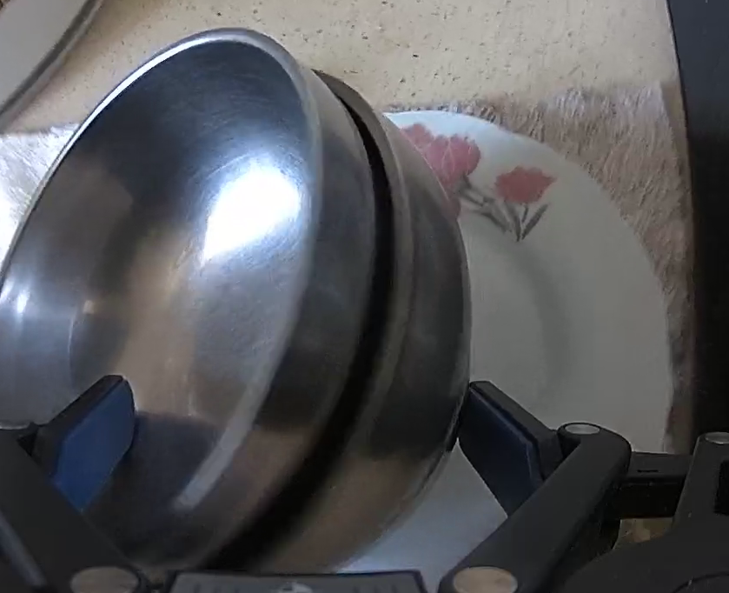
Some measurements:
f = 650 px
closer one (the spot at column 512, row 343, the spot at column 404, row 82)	spot at column 512, row 343
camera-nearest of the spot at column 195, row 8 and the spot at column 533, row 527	spot at column 533, row 527
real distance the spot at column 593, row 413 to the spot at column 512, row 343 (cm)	3
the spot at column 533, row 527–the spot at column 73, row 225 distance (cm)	14
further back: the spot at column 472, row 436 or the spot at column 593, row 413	spot at column 593, row 413
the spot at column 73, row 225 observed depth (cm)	16
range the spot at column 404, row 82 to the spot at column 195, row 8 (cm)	15
